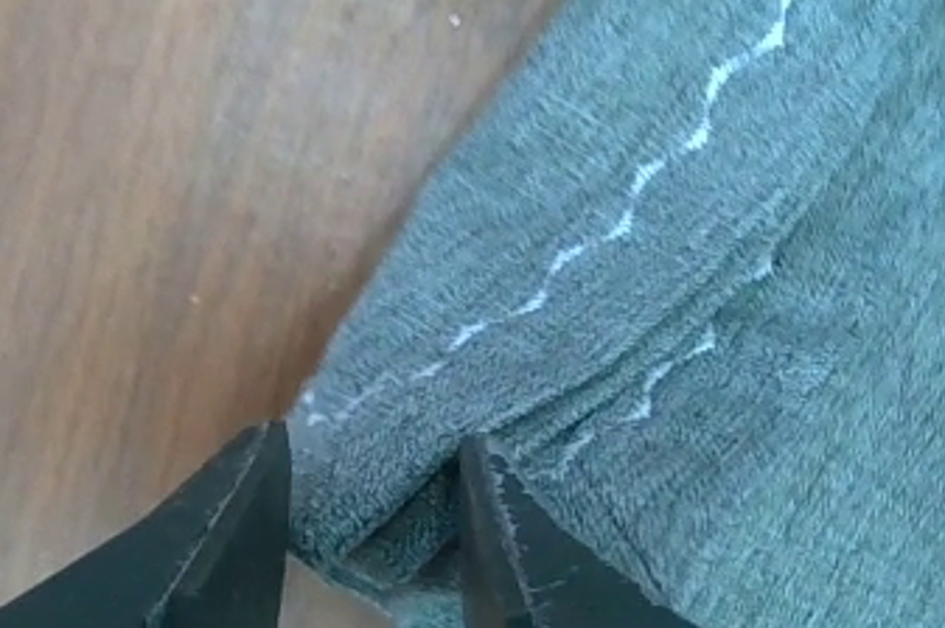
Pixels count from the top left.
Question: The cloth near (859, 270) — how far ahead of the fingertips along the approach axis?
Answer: 58 mm.

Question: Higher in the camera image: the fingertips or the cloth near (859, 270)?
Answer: The cloth near (859, 270).

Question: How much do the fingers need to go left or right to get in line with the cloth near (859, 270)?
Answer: 90 mm to the right.

